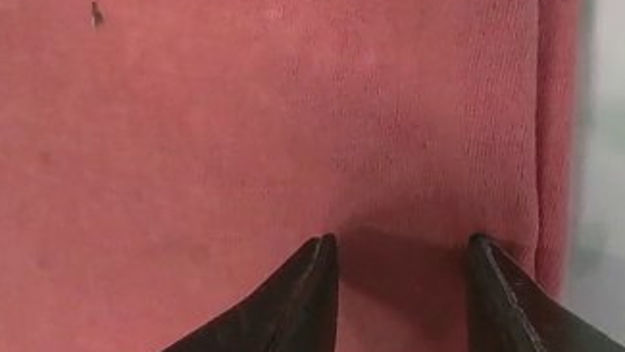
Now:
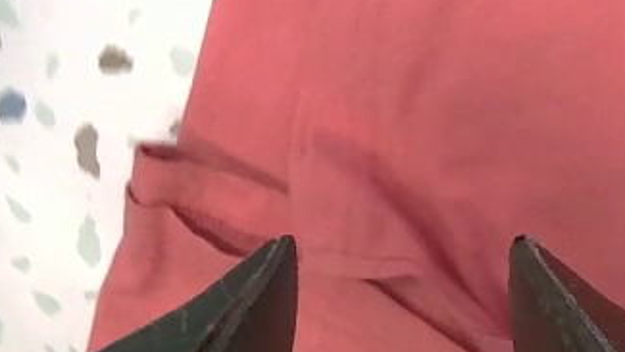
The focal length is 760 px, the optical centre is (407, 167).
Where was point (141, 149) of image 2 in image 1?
out of view
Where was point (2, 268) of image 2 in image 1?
out of view
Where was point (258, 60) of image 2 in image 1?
out of view
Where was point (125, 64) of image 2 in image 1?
out of view
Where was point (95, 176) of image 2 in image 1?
out of view
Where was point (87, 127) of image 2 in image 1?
out of view
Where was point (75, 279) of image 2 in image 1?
out of view
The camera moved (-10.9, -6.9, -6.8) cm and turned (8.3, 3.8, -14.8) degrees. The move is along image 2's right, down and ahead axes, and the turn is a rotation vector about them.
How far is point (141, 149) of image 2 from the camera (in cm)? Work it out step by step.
Same point in image 1: out of view, so can't triangulate
Depth by eye ≈ 25.5 cm
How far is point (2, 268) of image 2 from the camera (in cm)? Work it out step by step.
Same point in image 1: out of view, so can't triangulate
Depth by eye ≈ 30.4 cm
